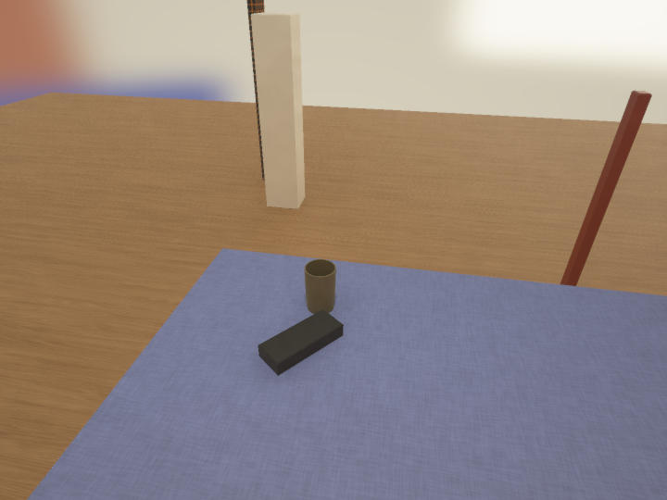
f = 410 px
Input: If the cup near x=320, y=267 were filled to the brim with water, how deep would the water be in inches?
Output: 3 inches.
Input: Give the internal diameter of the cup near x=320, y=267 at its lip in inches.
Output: 2 inches.
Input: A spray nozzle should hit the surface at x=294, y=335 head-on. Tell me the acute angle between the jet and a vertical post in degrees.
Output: 0 deg.
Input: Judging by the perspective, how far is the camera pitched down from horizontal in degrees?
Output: 32 deg.
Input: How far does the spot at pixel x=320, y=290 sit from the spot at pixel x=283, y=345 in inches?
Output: 4 inches.
